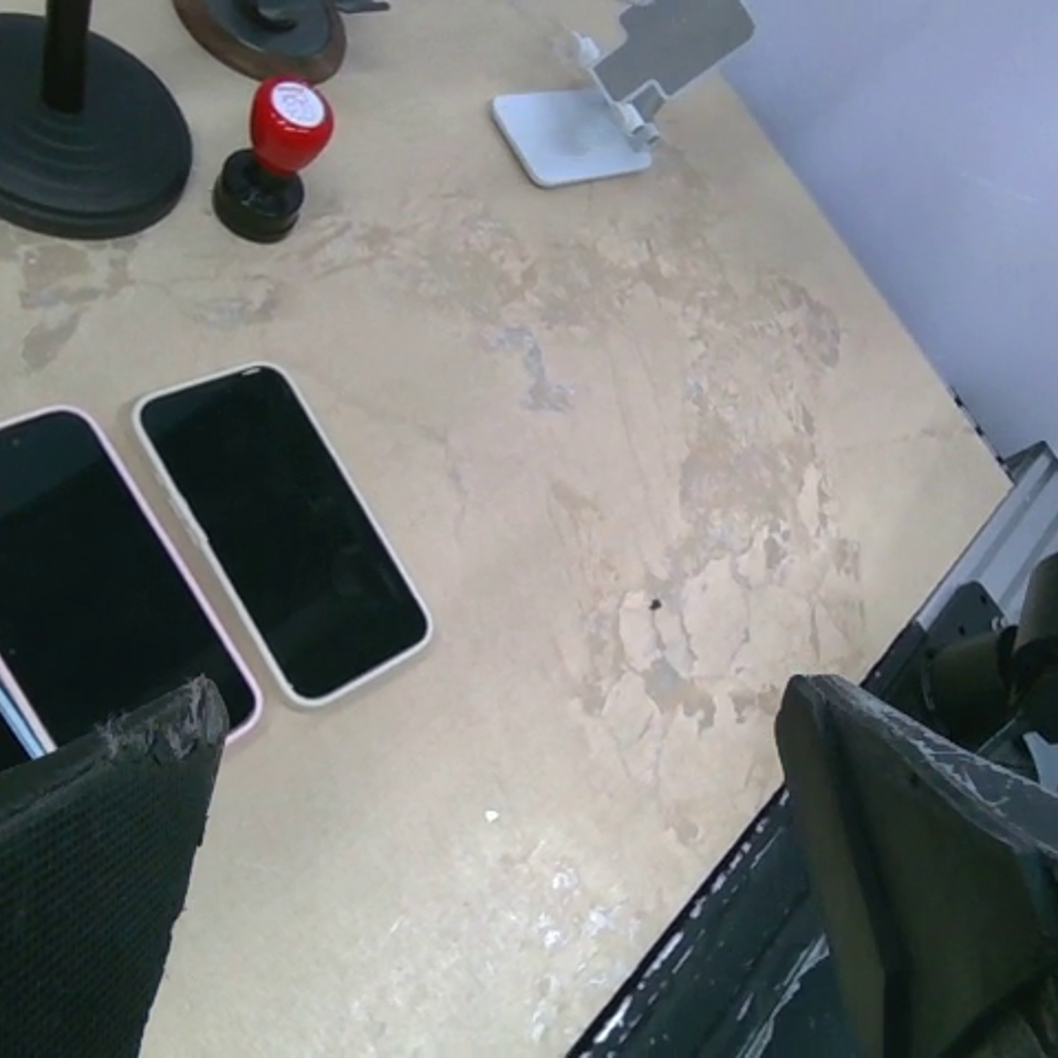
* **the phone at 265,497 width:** 6.9 centimeters
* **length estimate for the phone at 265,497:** 14.9 centimeters
